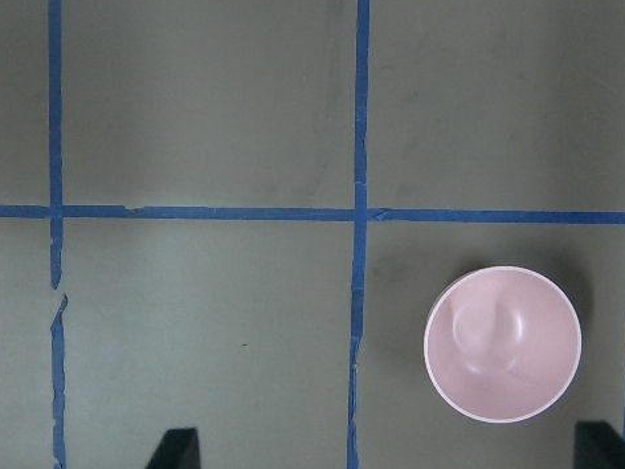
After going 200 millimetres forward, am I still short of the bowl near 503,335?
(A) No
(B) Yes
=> (B) Yes
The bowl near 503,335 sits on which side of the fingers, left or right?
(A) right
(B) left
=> (A) right
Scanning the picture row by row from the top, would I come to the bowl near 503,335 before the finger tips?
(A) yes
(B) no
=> (A) yes
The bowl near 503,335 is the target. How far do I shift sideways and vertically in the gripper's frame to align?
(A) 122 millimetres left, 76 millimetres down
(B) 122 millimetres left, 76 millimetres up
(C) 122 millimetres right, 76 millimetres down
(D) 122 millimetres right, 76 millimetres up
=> (C) 122 millimetres right, 76 millimetres down
